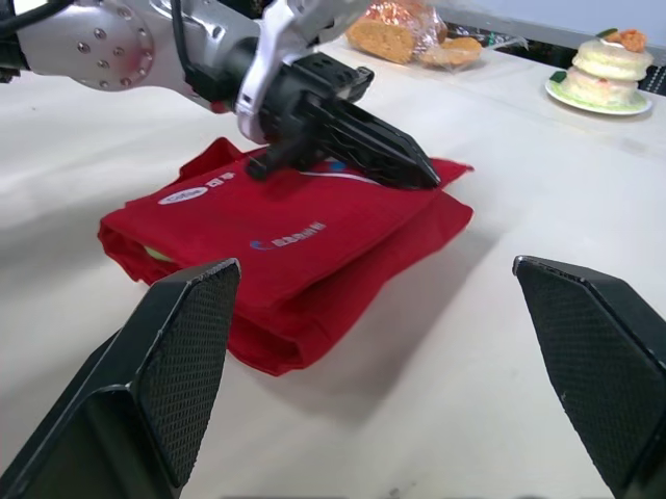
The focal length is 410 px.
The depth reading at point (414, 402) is 0.197 m.
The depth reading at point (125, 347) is 0.063 m.
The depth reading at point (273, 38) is 0.223 m.
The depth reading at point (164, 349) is 0.064 m.
